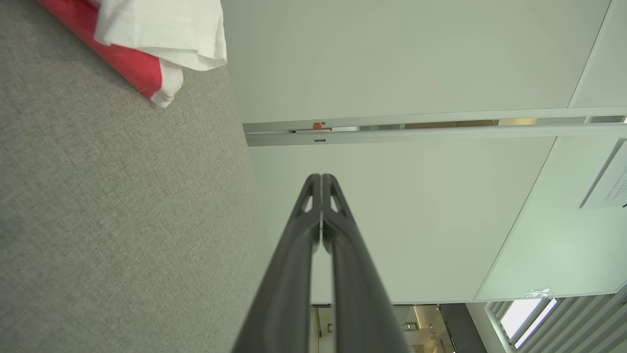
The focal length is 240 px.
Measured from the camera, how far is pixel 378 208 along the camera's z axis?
35.01 inches

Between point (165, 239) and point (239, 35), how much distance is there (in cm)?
57.8

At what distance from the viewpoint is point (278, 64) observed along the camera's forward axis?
65.0 cm

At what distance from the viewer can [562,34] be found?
565 mm

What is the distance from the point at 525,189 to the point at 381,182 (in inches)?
19.98

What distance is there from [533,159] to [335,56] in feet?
2.363

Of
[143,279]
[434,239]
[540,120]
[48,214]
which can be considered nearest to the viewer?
[48,214]

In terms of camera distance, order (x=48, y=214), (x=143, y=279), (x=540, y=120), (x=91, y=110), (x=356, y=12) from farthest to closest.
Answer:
(x=540, y=120), (x=356, y=12), (x=143, y=279), (x=91, y=110), (x=48, y=214)

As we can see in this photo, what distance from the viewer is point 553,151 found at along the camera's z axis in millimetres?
739

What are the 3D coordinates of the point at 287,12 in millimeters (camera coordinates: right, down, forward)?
(-63, -383, 584)

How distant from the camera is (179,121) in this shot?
0.235 m

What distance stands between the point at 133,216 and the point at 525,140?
972mm

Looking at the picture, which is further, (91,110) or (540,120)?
(540,120)

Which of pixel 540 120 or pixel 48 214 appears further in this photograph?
pixel 540 120

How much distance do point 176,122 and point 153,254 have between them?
12.1 centimetres

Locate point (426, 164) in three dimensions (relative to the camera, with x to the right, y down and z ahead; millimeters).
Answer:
(372, -12, 783)

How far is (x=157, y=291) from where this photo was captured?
0.654 ft

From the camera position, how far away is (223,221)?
319 millimetres

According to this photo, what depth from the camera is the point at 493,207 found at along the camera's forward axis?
2.824ft

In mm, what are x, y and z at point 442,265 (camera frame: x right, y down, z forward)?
(569, 429, 1041)

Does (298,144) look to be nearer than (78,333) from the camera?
No

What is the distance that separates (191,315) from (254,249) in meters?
0.191

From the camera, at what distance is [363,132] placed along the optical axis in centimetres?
74.1
